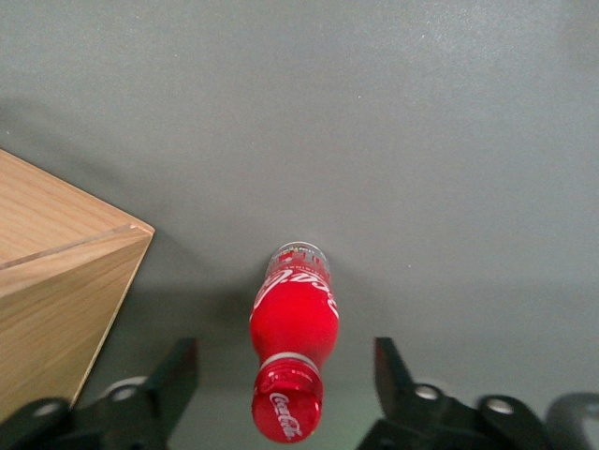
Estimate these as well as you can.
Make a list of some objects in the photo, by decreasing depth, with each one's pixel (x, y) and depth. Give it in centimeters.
- wooden box: [69, 259], 19.6 cm
- red coca-cola bottle: [294, 319], 18.3 cm

